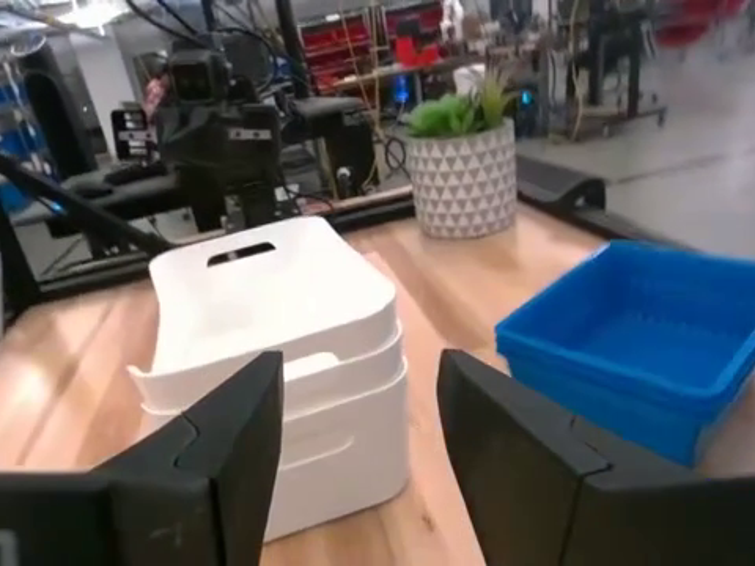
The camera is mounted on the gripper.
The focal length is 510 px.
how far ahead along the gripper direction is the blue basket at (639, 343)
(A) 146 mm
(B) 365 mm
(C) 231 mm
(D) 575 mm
(C) 231 mm
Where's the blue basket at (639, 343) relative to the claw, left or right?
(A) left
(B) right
(B) right
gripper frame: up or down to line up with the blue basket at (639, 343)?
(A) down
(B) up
(A) down
